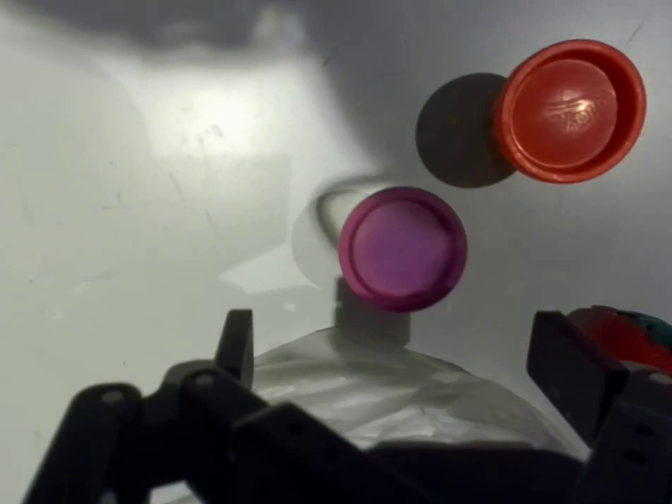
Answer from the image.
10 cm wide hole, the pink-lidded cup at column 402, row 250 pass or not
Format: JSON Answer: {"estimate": true}
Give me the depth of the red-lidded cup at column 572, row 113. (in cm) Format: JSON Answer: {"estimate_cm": 19.3}
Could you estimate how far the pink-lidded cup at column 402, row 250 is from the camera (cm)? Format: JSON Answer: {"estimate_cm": 20.8}
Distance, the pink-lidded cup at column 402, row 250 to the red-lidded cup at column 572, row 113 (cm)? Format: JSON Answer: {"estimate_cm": 8.0}
